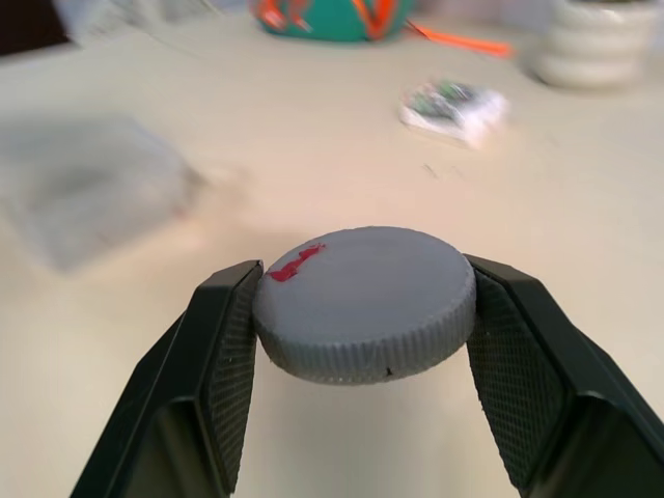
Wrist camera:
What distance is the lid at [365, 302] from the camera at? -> Approx. 0.079 meters
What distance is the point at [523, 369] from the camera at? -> Approx. 0.067 meters
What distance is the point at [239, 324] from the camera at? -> Approx. 0.078 meters
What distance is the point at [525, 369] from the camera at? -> Approx. 0.066 meters
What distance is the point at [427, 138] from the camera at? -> Approx. 0.375 meters
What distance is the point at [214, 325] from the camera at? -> Approx. 0.070 meters
